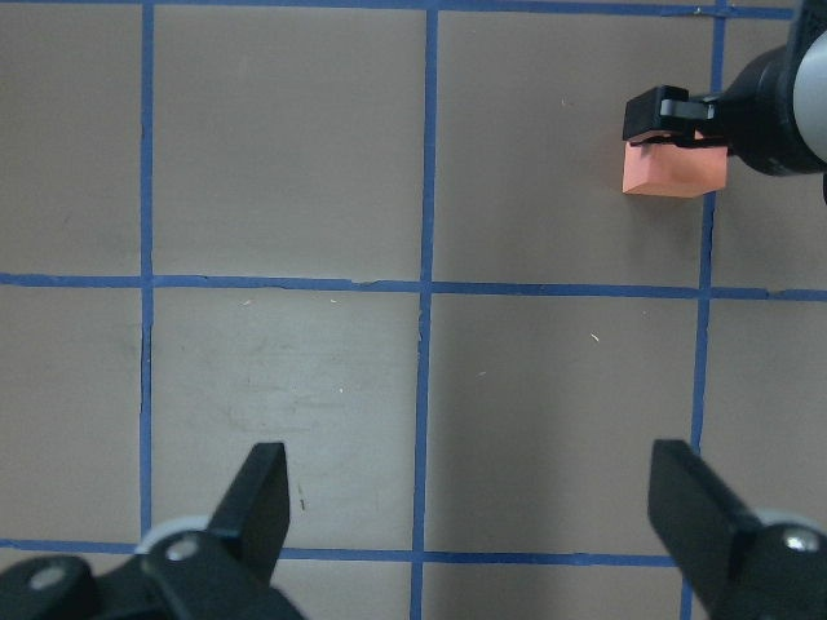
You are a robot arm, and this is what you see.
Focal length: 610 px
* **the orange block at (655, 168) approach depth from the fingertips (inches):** 12.7
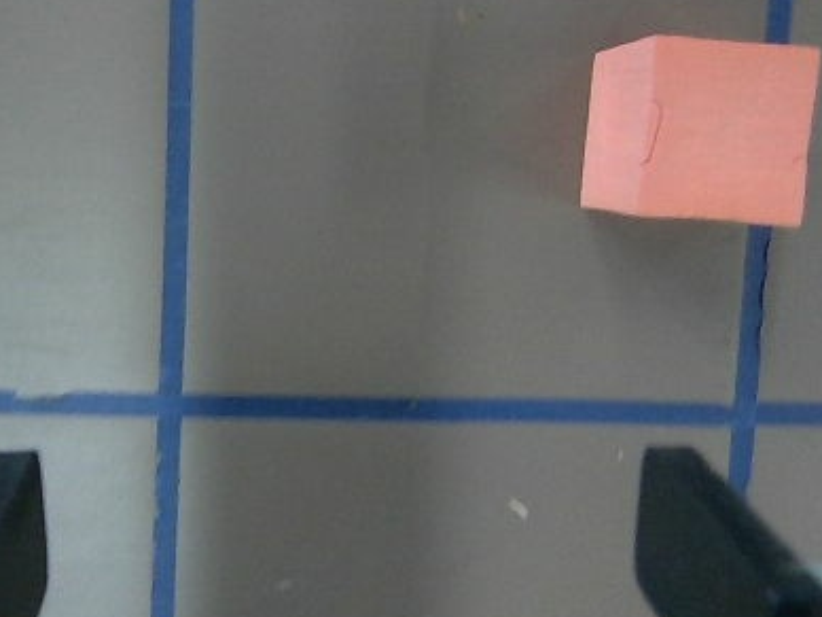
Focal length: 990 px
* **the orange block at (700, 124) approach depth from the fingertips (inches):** 7.8
